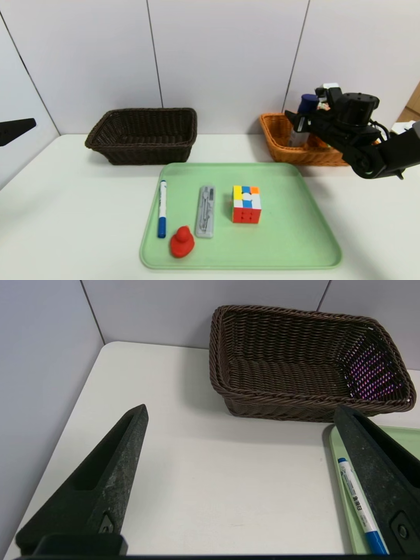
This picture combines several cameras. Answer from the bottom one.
Figure out the length of the brown basket seen at <306, 358>. I need it in m. Just the number.
0.300
The brown basket seen at <306, 358>: how wide? I need it in m. Just the number.
0.193
Which is nearer in depth, the marker seen at <357, 501> or the brown basket seen at <306, 358>?
marker
